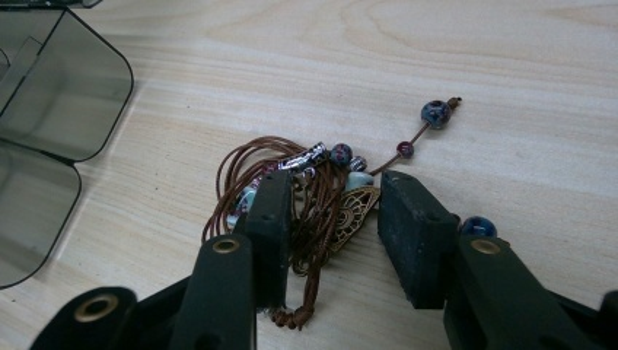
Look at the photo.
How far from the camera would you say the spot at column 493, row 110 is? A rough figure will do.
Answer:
11 cm
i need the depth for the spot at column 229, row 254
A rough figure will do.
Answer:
6 cm
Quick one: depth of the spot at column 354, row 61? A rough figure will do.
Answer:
14 cm
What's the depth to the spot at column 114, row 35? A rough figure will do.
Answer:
20 cm
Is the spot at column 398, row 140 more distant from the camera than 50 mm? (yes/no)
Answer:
yes
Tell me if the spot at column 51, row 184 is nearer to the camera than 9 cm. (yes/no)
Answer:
no
